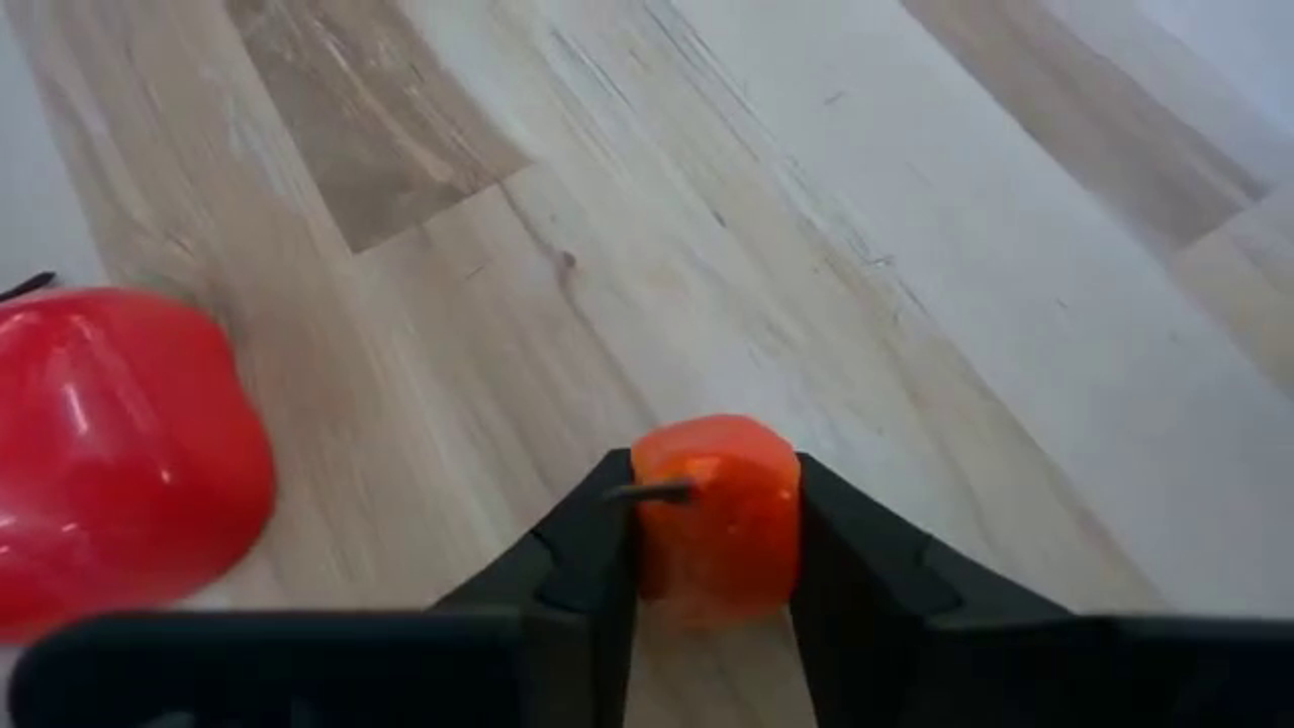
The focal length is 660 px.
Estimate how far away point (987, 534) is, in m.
0.109
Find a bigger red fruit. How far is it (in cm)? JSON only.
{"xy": [118, 449], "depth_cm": 9.8}
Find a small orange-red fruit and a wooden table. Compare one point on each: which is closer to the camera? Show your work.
Small orange-red fruit: pixel (712, 530), depth ≈ 8.7 cm
Wooden table: pixel (870, 223), depth ≈ 12.9 cm
Compare the depths: 8.7 < 12.9
Closer: small orange-red fruit
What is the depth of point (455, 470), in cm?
11.6
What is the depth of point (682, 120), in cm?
13.9
